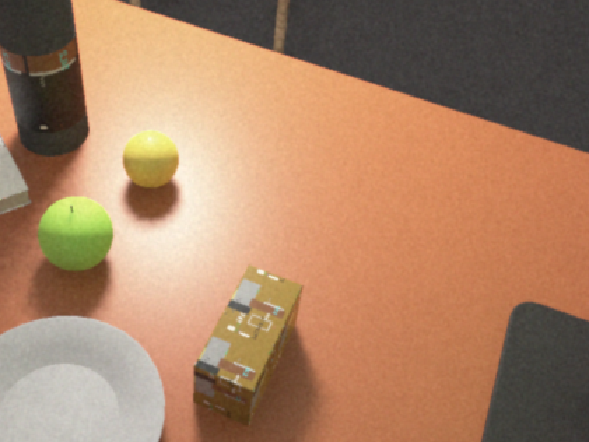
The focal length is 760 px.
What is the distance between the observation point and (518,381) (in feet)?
2.547

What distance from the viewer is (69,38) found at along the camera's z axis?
81.2 centimetres

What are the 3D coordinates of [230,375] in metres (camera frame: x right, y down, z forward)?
(-0.057, 0.136, 0.675)

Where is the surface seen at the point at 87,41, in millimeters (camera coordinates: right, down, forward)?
(-296, -257, 1063)

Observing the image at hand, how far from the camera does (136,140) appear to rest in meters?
0.859

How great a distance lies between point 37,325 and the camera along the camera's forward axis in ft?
2.427

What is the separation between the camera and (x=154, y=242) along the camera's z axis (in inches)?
33.36

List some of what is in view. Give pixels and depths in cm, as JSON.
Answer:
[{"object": "ball", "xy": [150, 158], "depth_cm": 84.9}, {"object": "plate", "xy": [52, 420], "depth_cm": 69.9}]

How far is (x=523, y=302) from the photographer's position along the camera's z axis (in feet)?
2.751

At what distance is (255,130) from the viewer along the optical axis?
3.212 ft

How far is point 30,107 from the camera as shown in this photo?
852 millimetres
